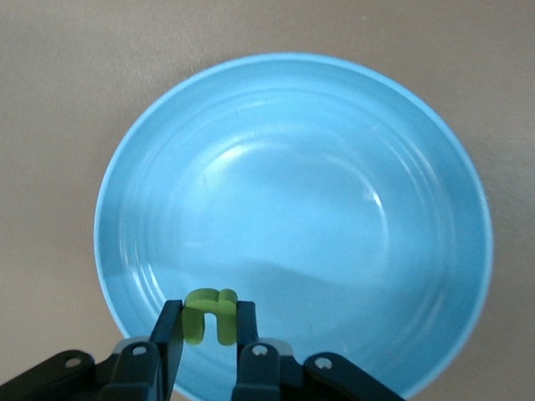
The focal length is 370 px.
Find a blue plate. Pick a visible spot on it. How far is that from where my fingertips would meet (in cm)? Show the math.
Where the fingertips would meet: at (208, 336), depth ≈ 16.4 cm
Blue plate: at (291, 180), depth ≈ 20.1 cm
Ahead = object depth − fingertip depth = 20.1 − 16.4 = 3.7 cm
Right of the fingertips ≈ 4.3 cm
Down from the fingertips ≈ -7.1 cm
Distance = √(ahead² + right² + down²) = √(3.7² + 4.3² + (-7.1)²) = 9.1 cm
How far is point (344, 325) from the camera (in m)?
0.212
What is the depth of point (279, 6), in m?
0.191
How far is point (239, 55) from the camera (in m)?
0.199
